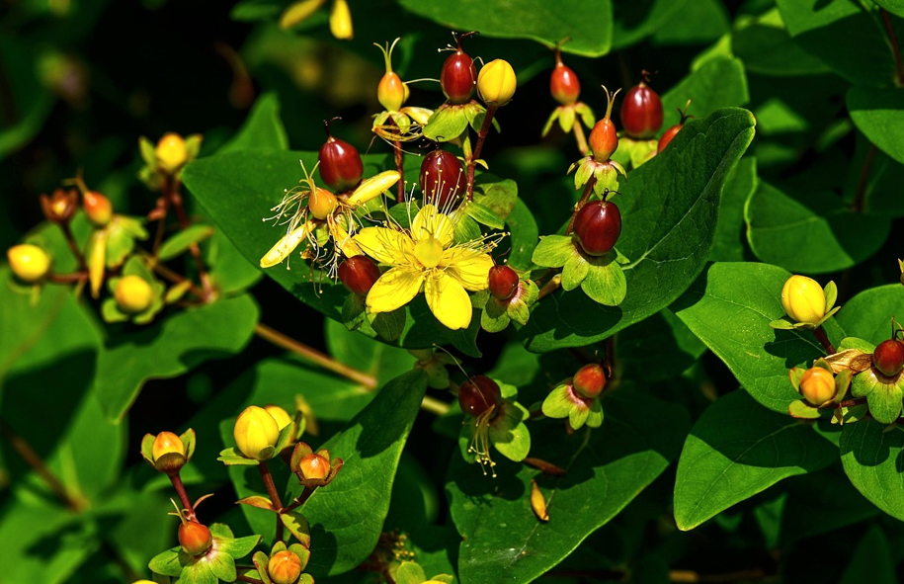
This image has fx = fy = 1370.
- the red fruit capsule at pixel x=340, y=164 z-depth: 23 cm
- camera proximity point x=788, y=257 vs the yellow petal at pixel x=448, y=300: the yellow petal at pixel x=448, y=300
- lens-to-large green leaf at pixel x=656, y=232 distance: 23 cm
